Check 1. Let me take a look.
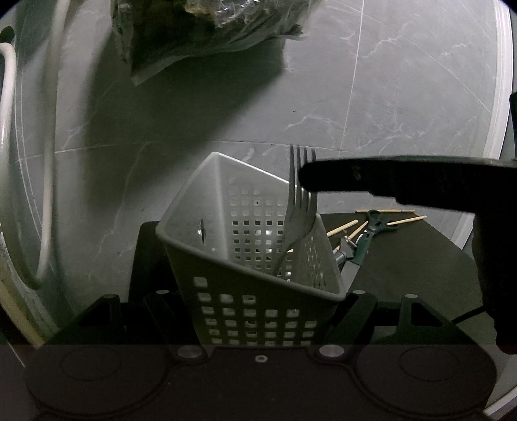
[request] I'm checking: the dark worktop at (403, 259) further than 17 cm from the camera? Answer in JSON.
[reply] {"estimate": true}
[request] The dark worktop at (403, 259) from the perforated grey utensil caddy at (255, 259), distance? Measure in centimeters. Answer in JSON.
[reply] {"estimate_cm": 31.9}
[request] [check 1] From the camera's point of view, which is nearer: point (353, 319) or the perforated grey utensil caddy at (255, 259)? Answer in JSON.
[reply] {"estimate": "point (353, 319)"}
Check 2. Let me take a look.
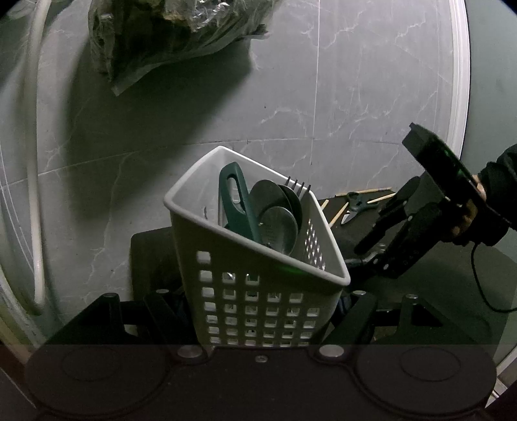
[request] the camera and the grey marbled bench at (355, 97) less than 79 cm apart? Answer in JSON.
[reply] {"estimate": true}
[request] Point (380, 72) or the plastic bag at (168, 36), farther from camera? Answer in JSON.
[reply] {"estimate": "point (380, 72)"}
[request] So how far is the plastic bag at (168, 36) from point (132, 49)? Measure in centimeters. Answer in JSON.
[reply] {"estimate_cm": 3.7}
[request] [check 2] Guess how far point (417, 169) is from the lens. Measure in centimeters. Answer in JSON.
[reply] {"estimate_cm": 70.8}
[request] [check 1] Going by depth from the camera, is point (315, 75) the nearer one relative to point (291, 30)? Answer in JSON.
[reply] {"estimate": false}
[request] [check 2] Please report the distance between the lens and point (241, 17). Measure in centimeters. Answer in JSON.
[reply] {"estimate_cm": 19.7}
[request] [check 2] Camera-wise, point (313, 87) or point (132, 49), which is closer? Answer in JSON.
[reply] {"estimate": "point (132, 49)"}
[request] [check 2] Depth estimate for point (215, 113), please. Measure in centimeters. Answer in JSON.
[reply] {"estimate_cm": 35.8}
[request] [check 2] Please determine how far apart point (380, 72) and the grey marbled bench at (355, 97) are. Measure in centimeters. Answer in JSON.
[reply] {"estimate_cm": 12.2}
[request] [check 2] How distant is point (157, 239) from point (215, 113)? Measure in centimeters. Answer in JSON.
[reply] {"estimate_cm": 22.2}
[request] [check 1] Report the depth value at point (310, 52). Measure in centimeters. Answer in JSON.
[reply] {"estimate_cm": 32.2}
